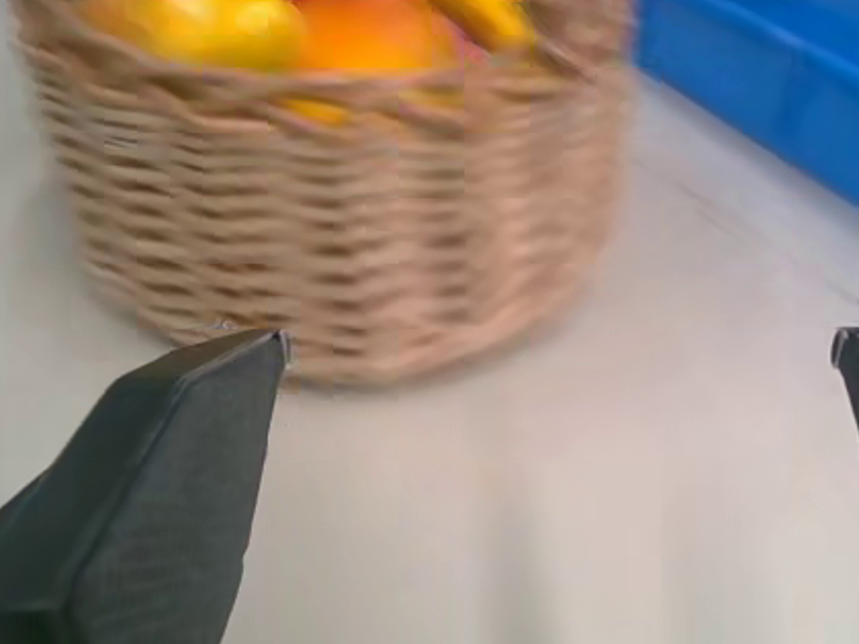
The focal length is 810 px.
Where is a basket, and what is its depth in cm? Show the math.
Pixel: (410, 234)
Edge pixels: (18, 28), (616, 198)
Size in pixels = √((616 - 18)² + (198 - 28)²) = 622 px
True size ≈ 18.2 cm
Depth = focal length × true size / size in pixels = 810 × 18.2 / 622 = 23.7 cm
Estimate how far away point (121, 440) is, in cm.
6.6
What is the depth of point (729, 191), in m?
0.389
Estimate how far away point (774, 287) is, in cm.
33.7
